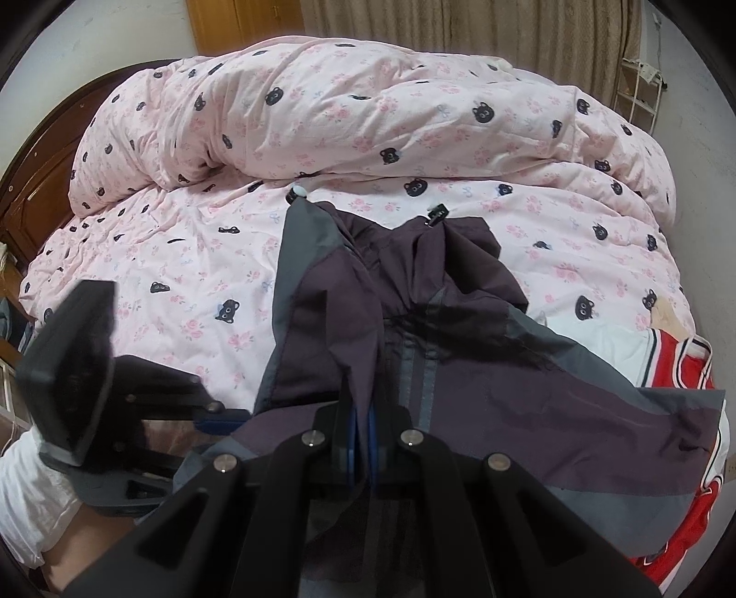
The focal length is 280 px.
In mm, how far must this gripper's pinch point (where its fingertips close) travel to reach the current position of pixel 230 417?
86

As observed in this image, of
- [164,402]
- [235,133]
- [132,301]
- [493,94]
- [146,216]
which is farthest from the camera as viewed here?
[146,216]

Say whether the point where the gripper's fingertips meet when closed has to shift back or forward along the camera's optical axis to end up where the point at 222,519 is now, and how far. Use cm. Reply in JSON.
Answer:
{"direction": "back", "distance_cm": 8.3}

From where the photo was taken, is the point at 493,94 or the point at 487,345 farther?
the point at 493,94

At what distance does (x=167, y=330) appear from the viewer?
26.5cm

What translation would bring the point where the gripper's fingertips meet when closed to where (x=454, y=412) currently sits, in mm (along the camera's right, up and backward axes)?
(65, -37, -54)

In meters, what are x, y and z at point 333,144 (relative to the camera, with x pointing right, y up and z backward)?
(-0.035, 0.214, -0.323)

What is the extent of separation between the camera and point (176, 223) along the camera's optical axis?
0.438 meters

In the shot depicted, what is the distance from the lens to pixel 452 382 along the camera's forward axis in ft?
0.640

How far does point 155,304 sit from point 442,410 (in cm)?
34.5

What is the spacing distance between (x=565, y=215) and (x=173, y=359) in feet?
1.748

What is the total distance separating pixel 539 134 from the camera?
0.926 ft

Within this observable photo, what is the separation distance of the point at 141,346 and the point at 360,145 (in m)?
0.370

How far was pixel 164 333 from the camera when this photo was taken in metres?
0.265

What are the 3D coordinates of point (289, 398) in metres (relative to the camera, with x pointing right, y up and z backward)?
(-0.043, -0.055, -0.162)

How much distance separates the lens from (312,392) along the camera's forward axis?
0.528 feet

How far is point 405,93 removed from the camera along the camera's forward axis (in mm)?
284

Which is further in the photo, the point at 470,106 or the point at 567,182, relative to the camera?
the point at 567,182

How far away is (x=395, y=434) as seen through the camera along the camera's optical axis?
83 millimetres

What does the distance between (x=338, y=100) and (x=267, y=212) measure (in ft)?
0.629

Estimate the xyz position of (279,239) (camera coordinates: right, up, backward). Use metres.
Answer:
(-0.102, 0.086, -0.338)

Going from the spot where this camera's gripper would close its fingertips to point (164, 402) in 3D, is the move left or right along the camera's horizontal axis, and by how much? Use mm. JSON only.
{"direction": "left", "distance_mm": 134}

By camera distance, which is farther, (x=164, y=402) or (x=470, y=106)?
(x=470, y=106)

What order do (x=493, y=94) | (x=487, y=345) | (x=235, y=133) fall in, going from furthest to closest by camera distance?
(x=235, y=133) > (x=493, y=94) > (x=487, y=345)

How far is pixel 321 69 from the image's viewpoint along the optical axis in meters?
0.289

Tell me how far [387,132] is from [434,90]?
9.6 centimetres

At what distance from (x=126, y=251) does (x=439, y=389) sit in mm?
582
